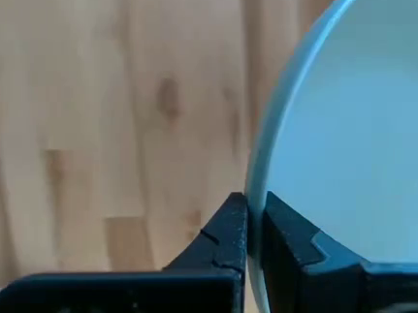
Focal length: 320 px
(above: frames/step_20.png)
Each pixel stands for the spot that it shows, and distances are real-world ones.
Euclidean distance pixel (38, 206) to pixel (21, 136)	2.5 inches.
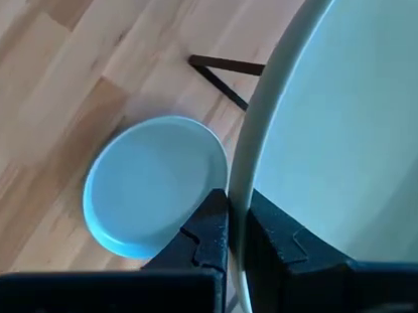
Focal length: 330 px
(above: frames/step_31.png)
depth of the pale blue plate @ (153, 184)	16.0 inches.
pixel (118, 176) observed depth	14.8 inches.
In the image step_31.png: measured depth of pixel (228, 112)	16.8 inches.
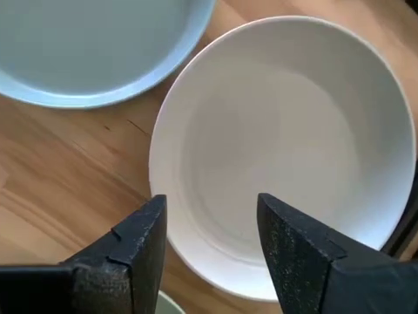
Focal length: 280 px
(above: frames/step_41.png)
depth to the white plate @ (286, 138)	8.9 inches.
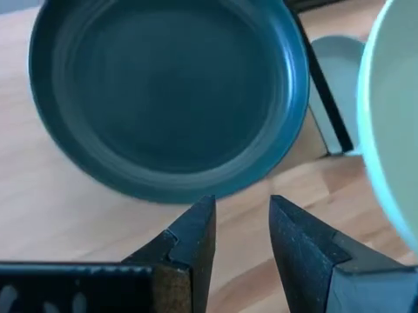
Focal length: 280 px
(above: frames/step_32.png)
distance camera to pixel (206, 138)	8.5 inches.
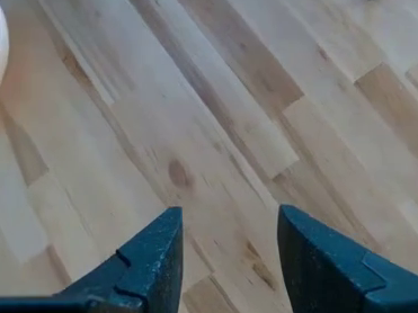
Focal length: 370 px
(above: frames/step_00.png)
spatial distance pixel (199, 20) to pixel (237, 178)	7.1 inches.
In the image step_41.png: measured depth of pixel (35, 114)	7.1 inches.
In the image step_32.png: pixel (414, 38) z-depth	5.4 inches.
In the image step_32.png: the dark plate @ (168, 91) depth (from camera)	8.6 inches.
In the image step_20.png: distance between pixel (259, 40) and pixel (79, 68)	5.8 inches.
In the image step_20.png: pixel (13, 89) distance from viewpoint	10.7 inches.
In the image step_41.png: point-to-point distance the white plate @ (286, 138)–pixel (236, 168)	1.8 inches.
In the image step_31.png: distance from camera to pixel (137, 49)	13.3 inches.
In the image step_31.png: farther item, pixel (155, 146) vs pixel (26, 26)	Pixel (155, 146).
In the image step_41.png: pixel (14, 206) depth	7.1 inches.
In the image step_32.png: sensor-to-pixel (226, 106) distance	8.7 inches.
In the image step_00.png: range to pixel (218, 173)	14.7 inches.
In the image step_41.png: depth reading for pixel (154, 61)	7.7 inches.
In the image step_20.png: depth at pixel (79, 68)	10.3 inches.
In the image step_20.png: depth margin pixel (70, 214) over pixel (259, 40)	1.7 inches.
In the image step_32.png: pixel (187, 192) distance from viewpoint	7.8 inches.
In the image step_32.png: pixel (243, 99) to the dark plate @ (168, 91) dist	2.3 inches.
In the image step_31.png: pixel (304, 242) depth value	2.8 inches.
